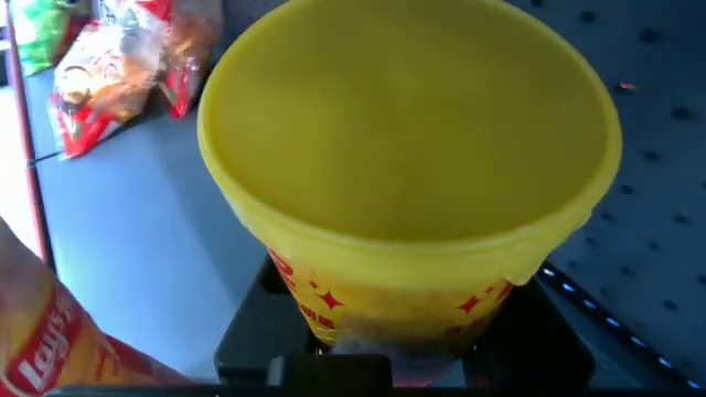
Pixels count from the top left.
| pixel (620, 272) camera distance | 21.3cm |
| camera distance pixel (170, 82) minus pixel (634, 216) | 29.2cm |
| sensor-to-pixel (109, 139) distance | 46.7cm |
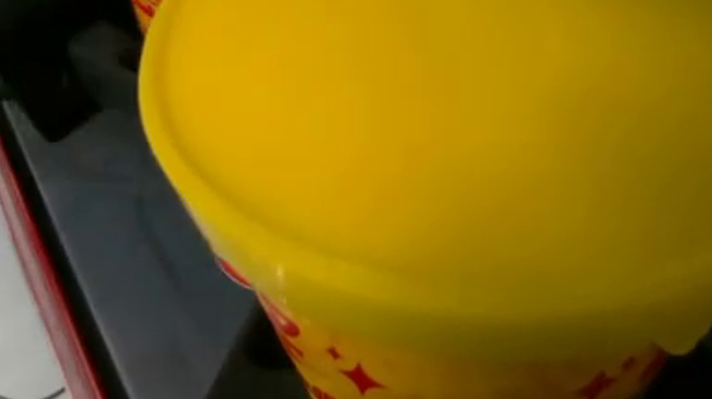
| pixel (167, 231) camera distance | 33.9cm |
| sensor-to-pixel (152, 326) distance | 30.6cm |
